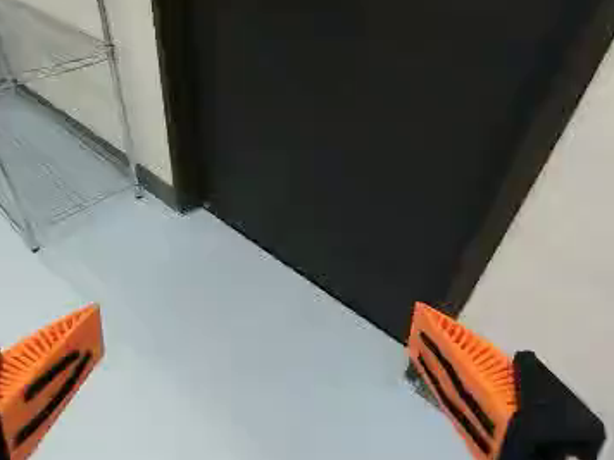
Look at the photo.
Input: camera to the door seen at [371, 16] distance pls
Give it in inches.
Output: 30
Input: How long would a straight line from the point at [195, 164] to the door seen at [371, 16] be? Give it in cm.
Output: 82
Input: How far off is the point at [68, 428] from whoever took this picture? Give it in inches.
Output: 35
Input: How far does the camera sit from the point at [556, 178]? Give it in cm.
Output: 69
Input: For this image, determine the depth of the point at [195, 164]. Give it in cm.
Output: 140
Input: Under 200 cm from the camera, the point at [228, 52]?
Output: Yes.
